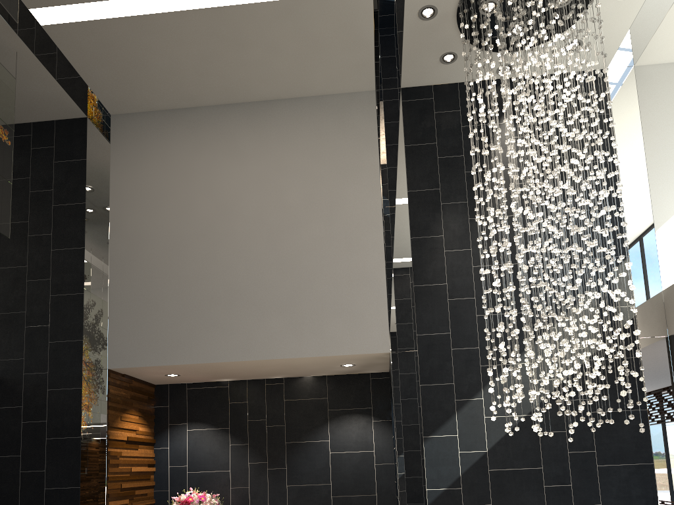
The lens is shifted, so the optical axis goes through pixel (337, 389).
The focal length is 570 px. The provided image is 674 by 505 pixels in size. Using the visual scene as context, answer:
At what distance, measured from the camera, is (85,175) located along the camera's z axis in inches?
268

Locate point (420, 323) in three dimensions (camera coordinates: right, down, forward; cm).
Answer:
(91, -71, 624)

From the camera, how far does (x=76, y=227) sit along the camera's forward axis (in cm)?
673

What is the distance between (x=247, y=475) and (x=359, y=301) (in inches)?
110

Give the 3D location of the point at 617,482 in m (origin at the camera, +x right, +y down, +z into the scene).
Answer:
(2.89, 0.97, 5.84)

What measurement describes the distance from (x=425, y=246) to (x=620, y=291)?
2212 millimetres

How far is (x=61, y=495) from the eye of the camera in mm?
6309

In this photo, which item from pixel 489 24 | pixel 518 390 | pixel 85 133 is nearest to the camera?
pixel 518 390

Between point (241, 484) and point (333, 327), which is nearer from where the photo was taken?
point (333, 327)

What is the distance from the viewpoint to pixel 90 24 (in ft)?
18.1

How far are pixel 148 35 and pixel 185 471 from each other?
5.00m

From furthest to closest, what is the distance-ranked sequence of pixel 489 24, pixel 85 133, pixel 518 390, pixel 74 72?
1. pixel 85 133
2. pixel 74 72
3. pixel 489 24
4. pixel 518 390

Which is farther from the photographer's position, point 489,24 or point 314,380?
point 314,380

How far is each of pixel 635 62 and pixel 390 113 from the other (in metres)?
2.77

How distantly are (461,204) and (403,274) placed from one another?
104 cm

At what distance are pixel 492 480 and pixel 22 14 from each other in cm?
646

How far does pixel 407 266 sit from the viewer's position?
6.33m

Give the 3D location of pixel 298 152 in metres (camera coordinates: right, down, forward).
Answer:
(-0.45, -2.76, 6.63)

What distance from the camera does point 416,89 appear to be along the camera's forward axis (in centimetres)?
661

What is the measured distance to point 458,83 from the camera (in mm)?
6580

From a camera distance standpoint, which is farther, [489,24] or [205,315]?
[205,315]

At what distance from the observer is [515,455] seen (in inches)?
235

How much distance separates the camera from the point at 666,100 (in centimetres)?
635
